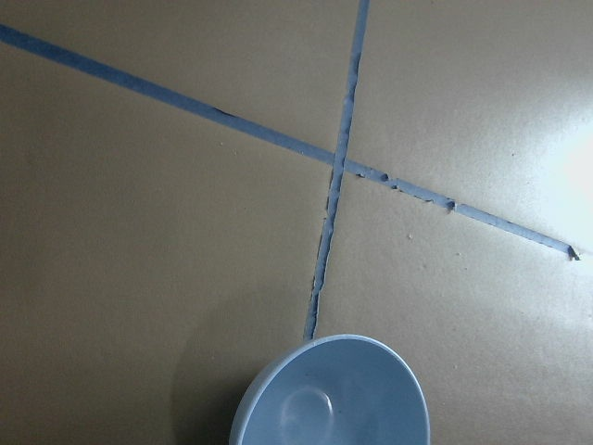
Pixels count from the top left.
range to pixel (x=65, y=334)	0.236 m
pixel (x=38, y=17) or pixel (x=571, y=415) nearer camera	Pixel (x=38, y=17)
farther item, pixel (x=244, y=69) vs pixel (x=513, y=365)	Pixel (x=513, y=365)
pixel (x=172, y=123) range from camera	0.277 m
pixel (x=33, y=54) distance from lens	0.245 m
